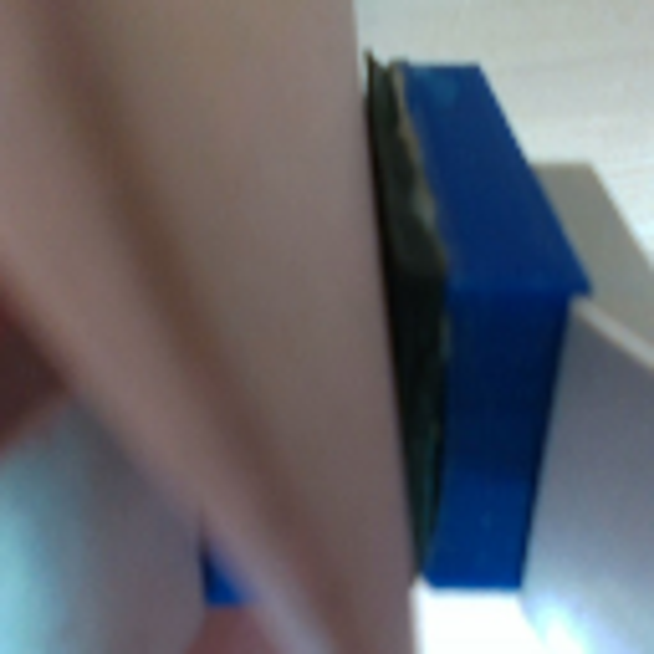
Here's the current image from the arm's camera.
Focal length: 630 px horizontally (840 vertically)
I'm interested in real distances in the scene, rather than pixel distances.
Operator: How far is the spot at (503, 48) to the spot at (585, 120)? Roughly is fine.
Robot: 31 millimetres
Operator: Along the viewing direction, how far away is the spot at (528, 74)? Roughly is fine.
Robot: 159 millimetres
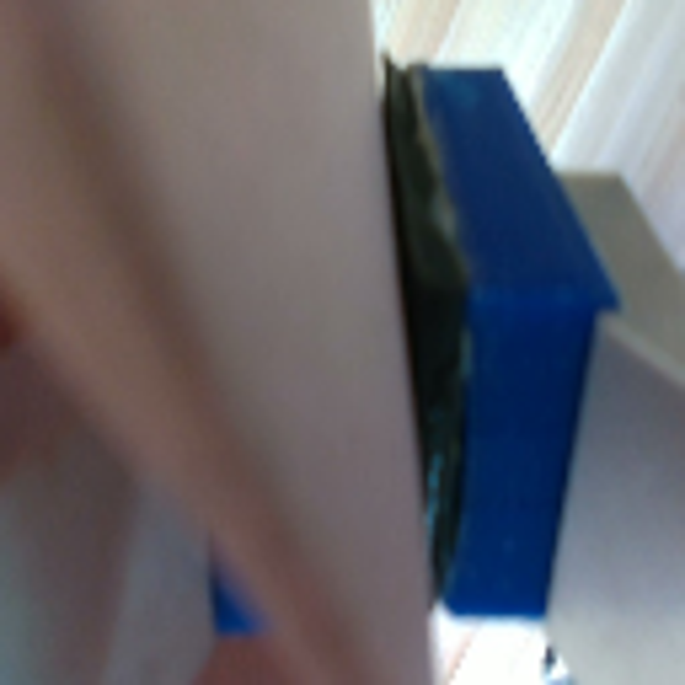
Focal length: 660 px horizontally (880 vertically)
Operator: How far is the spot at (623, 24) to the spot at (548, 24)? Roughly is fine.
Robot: 56 millimetres
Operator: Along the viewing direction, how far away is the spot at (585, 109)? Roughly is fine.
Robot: 454 millimetres
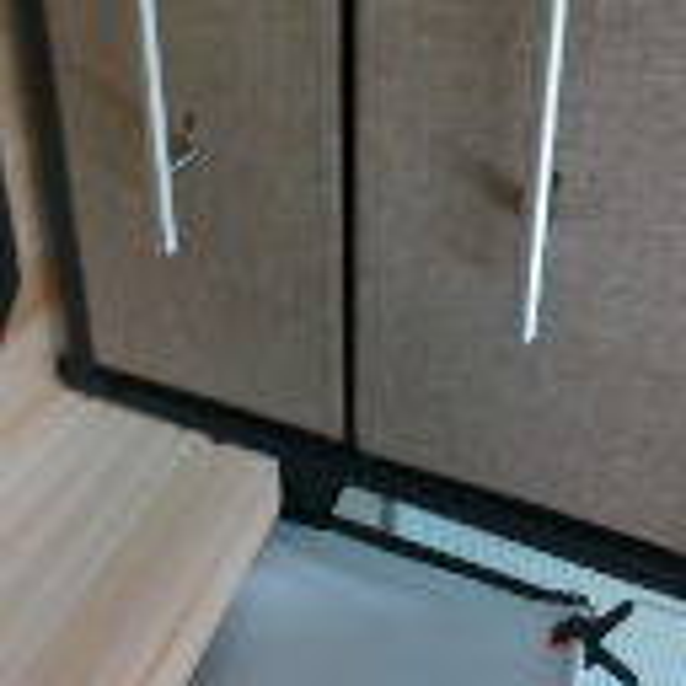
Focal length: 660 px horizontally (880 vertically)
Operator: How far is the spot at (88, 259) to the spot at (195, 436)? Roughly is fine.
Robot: 252 millimetres
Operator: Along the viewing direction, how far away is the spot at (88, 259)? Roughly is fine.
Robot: 462 millimetres
